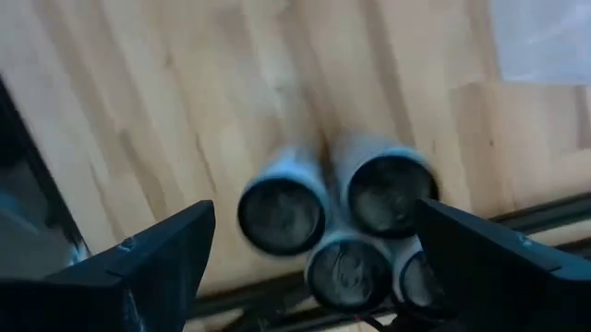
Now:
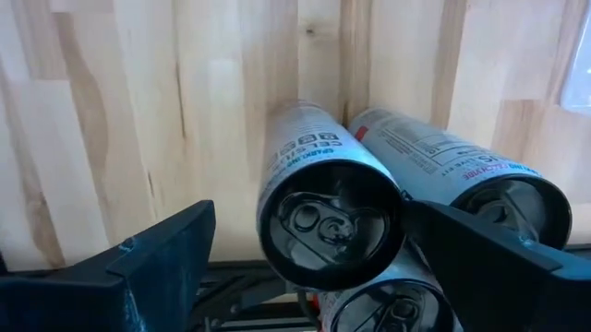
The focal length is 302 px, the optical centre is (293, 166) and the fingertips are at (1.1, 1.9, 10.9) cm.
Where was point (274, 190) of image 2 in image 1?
[239, 204]
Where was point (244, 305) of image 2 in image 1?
[286, 307]
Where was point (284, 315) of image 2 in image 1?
[318, 316]
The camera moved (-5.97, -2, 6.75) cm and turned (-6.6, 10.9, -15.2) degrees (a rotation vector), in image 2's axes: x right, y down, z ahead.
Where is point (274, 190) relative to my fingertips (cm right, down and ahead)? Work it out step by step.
Match in image 1: (239, 204)
Lens distortion: small
With the camera's turn undone = (239, 204) rotated by (6.6, -10.9, 15.2) degrees = (174, 146)
Shift in x = 174 - 274 = -100 px
Pixels from centre = 174 - 293 = -119 px
Depth = (focal length * move right - pixels from centre * move ahead) / shift = (302 * (-5.97) - (-119) * 6.75) / (-100) = (-1802.94 - (-803.25)) / (-100) = -999.69 / (-100) = 10.0 cm
Right of the camera = (x - centre x) * depth / focal length = (274 - 293) * 10.0 / 302 = -0.6 cm
Down from the camera = (y - centre y) * depth / focal length = (190 - 166) * 10.0 / 302 = 0.8 cm
From the fingertips = (right, down, depth) - fingertips = (-0.6, 0.8, 10.0) - (1.1, 1.9, 10.9) = (-1.7, -1.1, -0.9) cm
If I closed now, would that point be between the fingertips? maybe
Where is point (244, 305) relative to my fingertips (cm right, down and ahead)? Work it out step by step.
Match in image 1: (286, 307)
Lens distortion: small
With the camera's turn undone = (286, 307) rotated by (6.6, -10.9, 15.2) degrees = (198, 257)
Shift in y = 257 - 305 = -48 px
Pixels from centre = 257 - 166 = 91 px
Depth = (focal length * move down - pixels from centre * move ahead) / shift = (302 * (-2) - 91 * 6.75) / (-48) = (-604 - 614.25) / (-48) = -1218.25 / (-48) = 25.4 cm
Right of the camera: about -4.2 cm
Down from the camera: about 11.9 cm
From the fingertips = (right, down, depth) - fingertips = (-4.2, 11.9, 25.4) - (1.1, 1.9, 10.9) = (-5.3, 10.0, 14.5) cm
If I closed now, would that point be between the fingertips? no
